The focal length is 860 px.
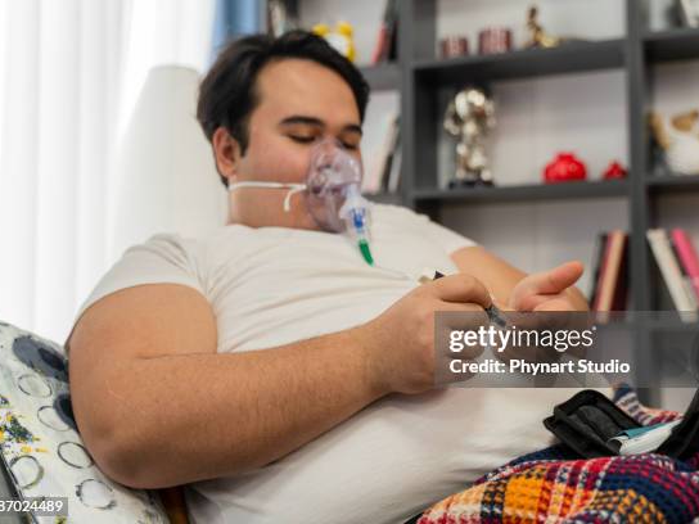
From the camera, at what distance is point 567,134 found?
2.78 m

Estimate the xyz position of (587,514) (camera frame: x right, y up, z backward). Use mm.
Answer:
(192, -203, -690)

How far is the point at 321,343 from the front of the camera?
1.00 m

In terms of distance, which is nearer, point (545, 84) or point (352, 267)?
point (352, 267)

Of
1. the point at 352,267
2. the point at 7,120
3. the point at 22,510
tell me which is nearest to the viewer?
the point at 22,510

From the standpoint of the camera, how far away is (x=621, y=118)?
272 centimetres

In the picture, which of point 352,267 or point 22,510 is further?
point 352,267

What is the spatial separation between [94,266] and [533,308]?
1.30m

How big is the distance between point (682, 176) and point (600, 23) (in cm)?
66

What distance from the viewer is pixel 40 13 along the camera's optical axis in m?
1.92

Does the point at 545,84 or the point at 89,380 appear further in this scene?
the point at 545,84

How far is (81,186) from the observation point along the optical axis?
6.68 feet

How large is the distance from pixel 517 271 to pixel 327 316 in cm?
57

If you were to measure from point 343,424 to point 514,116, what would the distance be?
204 cm

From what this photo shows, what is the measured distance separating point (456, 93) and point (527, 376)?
1.95 metres

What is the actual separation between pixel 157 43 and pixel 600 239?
1.39 m

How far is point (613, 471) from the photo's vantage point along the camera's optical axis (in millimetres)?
766

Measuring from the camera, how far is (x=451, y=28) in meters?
2.96

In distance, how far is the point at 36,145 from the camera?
1860 millimetres

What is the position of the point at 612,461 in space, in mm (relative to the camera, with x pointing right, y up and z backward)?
(242, -184, -791)

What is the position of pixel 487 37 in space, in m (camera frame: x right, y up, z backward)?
(0.44, 0.72, -2.76)

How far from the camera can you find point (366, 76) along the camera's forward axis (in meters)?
2.82

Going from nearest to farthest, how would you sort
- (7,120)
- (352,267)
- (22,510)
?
(22,510), (352,267), (7,120)
